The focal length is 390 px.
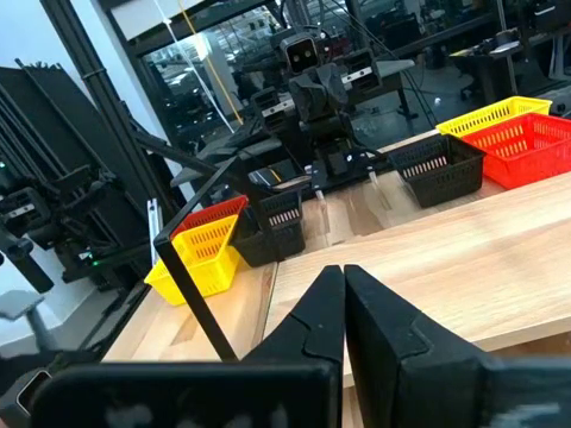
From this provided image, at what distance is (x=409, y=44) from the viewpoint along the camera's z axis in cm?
331.6

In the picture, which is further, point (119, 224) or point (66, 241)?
point (119, 224)

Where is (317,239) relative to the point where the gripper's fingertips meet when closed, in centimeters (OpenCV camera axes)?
(3.1, 2.0, 47.5)

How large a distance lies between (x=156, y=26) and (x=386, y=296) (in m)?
4.038

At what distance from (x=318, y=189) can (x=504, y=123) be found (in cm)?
33.6

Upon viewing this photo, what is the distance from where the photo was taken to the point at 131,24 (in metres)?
3.552

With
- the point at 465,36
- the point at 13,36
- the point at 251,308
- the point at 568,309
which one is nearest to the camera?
the point at 568,309

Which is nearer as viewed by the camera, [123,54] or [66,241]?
[66,241]

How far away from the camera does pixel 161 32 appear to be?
3.561 meters

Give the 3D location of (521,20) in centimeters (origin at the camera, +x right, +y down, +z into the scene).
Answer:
(132.9, -108.8, 207.7)

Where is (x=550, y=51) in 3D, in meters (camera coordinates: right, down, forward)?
(1.868, -1.147, 2.592)

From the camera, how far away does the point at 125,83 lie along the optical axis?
137.65 inches

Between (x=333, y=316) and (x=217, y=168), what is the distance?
706 mm

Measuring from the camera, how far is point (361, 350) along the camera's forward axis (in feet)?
0.268

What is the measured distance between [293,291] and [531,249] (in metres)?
0.217

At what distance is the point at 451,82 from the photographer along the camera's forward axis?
3324 millimetres

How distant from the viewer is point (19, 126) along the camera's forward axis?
97.88 inches

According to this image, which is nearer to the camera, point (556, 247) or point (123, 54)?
point (556, 247)

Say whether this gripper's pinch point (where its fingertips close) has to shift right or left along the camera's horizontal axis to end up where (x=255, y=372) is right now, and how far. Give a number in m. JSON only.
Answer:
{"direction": "left", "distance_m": 0.020}

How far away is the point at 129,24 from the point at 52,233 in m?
3.386

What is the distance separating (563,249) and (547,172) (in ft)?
0.771

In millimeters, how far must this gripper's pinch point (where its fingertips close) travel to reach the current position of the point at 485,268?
254

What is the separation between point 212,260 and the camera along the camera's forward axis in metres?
0.515

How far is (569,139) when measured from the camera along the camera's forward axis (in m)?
0.463

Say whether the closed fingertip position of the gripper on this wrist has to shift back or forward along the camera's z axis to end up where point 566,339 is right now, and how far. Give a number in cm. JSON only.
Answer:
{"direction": "forward", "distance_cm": 16.0}

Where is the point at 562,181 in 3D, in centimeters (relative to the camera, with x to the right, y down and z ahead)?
(28.8, -3.4, 38.3)

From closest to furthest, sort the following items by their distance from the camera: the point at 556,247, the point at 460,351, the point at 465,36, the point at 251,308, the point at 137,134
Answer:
the point at 460,351 → the point at 556,247 → the point at 251,308 → the point at 137,134 → the point at 465,36
